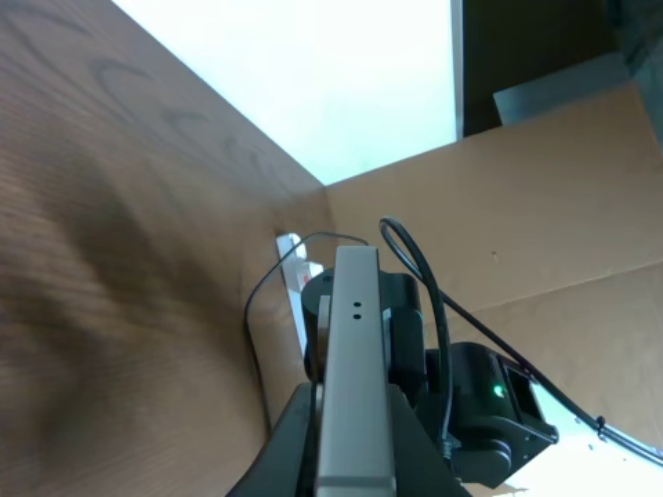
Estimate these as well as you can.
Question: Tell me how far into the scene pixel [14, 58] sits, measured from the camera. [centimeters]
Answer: 34.3

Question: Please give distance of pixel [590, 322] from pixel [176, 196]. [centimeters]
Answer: 87.3

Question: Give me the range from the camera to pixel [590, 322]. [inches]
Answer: 36.7

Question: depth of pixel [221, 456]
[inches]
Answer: 17.5

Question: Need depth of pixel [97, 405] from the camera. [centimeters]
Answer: 32.3

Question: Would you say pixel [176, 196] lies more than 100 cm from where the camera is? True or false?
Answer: false

